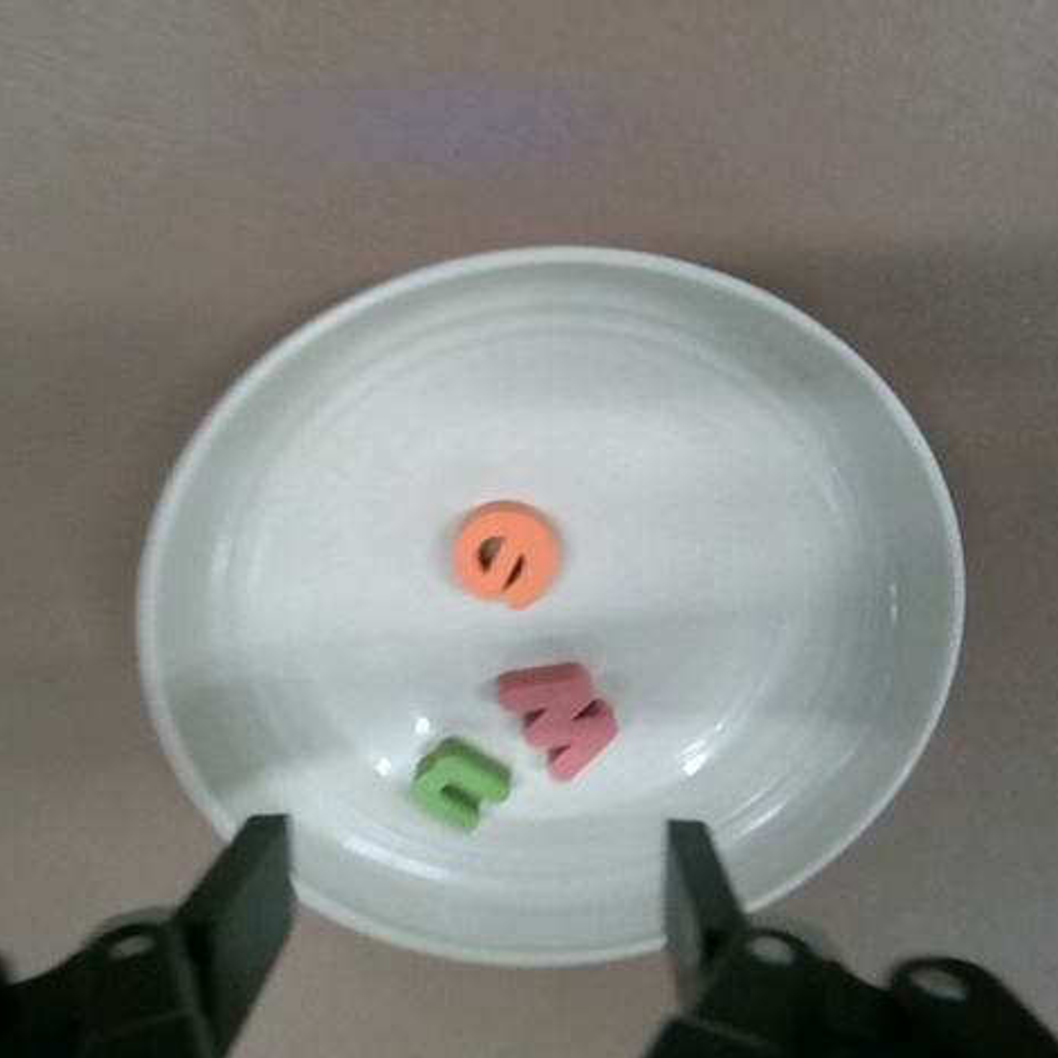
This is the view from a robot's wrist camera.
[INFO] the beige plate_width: 19.5 cm
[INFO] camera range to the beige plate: 19.3 cm
